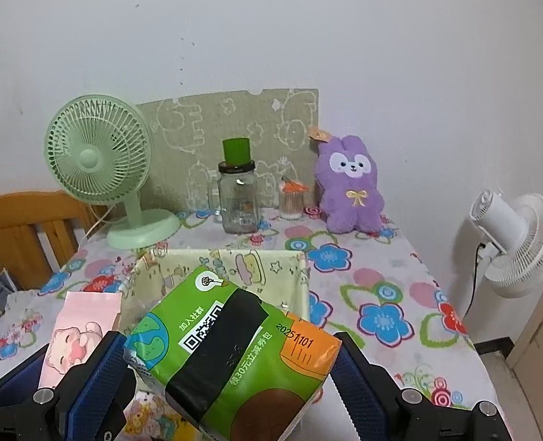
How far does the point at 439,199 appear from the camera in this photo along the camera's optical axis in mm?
710

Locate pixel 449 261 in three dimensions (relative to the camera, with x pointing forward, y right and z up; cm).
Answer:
(78.9, 55.9, -10.7)

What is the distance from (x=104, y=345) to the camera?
8.5 centimetres

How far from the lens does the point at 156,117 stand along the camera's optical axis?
2.023 feet

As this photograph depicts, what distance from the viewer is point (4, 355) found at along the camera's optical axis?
0.261 metres

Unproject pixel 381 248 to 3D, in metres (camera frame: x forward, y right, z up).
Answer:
(0.521, 0.207, -0.047)

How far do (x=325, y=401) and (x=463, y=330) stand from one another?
226 millimetres

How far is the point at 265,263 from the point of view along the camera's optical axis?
0.333 m

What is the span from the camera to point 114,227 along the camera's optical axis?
594 mm

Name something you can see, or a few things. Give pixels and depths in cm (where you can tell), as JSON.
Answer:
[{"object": "basket", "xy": [302, 274], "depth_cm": 29.1}, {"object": "pink pack", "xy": [77, 336], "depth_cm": 10.5}, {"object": "white fan", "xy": [517, 241]}, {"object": "green tissue pack", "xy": [235, 360], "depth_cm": 9.1}, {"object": "purple plush bunny", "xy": [350, 188], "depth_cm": 56.6}, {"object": "small yellow patterned tissue packet", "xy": [158, 422], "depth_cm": 20.0}]

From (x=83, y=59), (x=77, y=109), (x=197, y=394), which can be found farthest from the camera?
(x=83, y=59)

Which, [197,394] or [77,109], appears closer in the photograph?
[197,394]

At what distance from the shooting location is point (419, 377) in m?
0.266

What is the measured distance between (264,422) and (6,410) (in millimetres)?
83

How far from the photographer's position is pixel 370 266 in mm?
468

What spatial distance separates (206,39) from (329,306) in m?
0.580

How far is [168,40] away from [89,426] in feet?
2.272

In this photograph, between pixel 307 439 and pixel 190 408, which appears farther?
pixel 307 439
